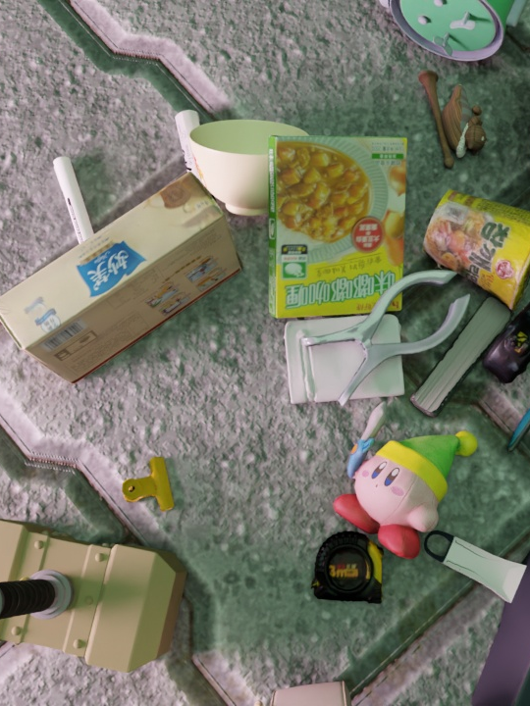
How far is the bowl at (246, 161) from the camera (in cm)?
89.3
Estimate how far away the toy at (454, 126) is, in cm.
93.2
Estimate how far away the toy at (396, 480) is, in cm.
84.6
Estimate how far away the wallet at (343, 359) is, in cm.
88.2
